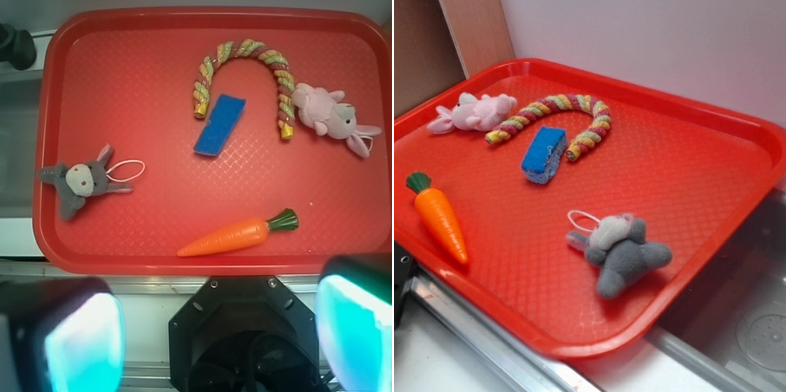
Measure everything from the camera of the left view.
Q1. Please work out how wide the blue rectangular sponge at (220,124) is.
Options: 4.5 cm | 2.7 cm
A1. 2.7 cm

Q2. What depth does the camera see the pink plush bunny at (332,117) at?
Options: 27.2 cm | 15.0 cm
A2. 27.2 cm

Q3. From the image, estimate how long the blue rectangular sponge at (220,124) really is.
Options: 10.5 cm | 15.9 cm | 6.9 cm | 24.2 cm
A3. 6.9 cm

Q4. camera to the arch at (249,48) distance pls
Options: 15.0 cm | 29.8 cm | 21.1 cm | 10.6 cm
A4. 29.8 cm

